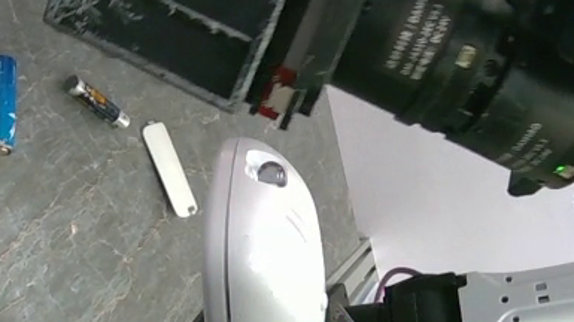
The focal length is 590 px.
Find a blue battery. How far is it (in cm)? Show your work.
Pixel: (2, 69)
Opposite edges: (0, 55), (0, 154)
Apparent span = 154 − 55 = 99 px
Physical span ≈ 4.3 cm
Depth = focal length × physical span ÷ apparent span = 590 × 4.3 ÷ 99 = 25.6 cm
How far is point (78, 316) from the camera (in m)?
0.277
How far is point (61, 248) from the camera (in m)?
0.275
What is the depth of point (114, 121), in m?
0.320
